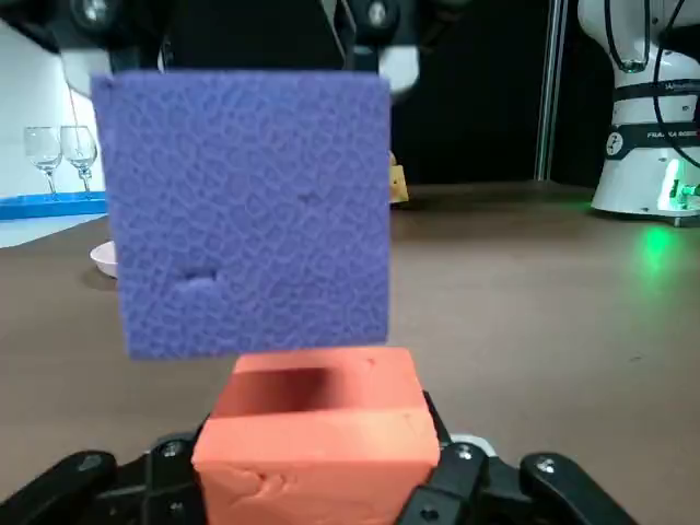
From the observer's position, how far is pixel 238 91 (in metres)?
0.072

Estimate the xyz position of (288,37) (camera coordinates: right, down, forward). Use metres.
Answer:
(-0.180, -0.654, 1.193)

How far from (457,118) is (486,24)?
0.869ft

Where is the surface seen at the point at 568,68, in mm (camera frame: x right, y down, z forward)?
(620, -574, 1206)

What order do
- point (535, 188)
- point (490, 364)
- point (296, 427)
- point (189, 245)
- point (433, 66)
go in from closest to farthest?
point (189, 245) < point (296, 427) < point (490, 364) < point (535, 188) < point (433, 66)

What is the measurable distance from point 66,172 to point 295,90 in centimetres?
128.2

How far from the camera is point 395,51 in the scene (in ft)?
0.470

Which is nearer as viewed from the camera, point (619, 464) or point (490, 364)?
point (619, 464)

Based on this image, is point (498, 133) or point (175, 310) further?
point (498, 133)

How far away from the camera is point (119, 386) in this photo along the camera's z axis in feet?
0.808

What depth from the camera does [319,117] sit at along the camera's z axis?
7.4 cm

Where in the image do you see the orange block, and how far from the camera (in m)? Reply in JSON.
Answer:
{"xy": [312, 436], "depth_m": 0.097}

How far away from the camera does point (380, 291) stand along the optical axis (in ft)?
0.269

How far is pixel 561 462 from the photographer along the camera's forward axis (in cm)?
9.8

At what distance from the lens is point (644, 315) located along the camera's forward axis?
1.066ft

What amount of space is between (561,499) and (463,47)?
1361mm

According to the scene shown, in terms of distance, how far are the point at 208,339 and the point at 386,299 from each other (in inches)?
1.40

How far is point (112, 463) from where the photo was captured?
102 millimetres
